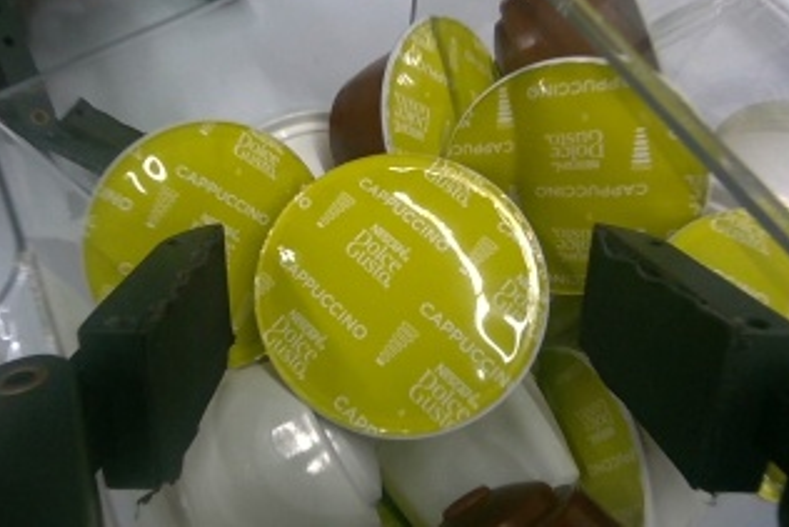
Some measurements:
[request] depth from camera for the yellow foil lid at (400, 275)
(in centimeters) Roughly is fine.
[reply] That's 10 centimeters.
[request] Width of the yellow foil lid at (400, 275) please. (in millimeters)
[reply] I'd say 52 millimeters.
